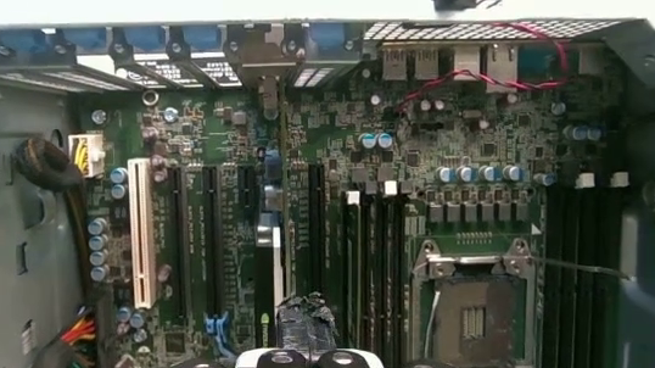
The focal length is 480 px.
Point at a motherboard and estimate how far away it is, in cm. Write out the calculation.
Pixel: (374, 191)
Endpoints: (89, 213), (548, 219)
Span in pixels = √((548 − 89)² + (219 − 213)²) = 459 px
True span ≈ 27.5 cm
Depth = focal length × true span / span in pixels = 480 × 27.5 / 459 = 28.8 cm
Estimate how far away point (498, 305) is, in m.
0.29
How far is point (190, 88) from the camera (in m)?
0.27
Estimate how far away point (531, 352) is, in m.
0.29
